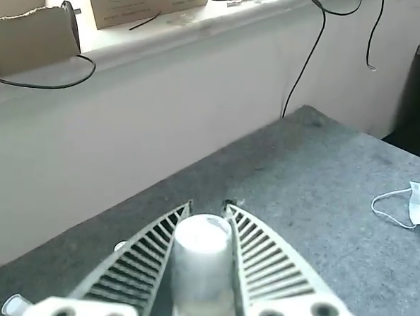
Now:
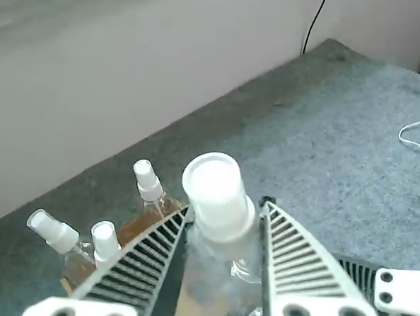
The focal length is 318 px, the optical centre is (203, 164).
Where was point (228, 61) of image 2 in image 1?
[212, 125]
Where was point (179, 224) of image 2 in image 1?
on the gripper
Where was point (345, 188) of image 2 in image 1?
[322, 259]
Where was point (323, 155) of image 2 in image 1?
[301, 223]
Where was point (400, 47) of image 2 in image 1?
[372, 110]
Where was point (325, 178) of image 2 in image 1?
[303, 247]
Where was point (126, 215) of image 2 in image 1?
hidden
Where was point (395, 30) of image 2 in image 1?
[367, 95]
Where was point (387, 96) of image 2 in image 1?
[360, 164]
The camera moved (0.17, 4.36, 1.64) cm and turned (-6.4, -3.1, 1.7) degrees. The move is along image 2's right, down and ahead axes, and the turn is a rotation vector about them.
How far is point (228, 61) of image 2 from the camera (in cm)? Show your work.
Match in image 1: (212, 125)
Lens distortion: small
Without the rotation = (212, 125) rotated by (6.4, 3.1, -1.7) degrees = (228, 88)
Parallax in y = 88 − 61 = 27 px
Pixels from centre = 88 − 164 = -76 px
Depth = (focal length × move down − pixels from centre × move ahead) / parallax = (318 × 4.36 − (-76) × 1.64) / 27 = (1386.48 − (-124.64)) / 27 = 1511.12 / 27 = 56.0 cm
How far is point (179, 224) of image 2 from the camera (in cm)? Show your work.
Match in image 1: it moves with the camera, so can't triangulate
Depth by eye ≈ 12.5 cm
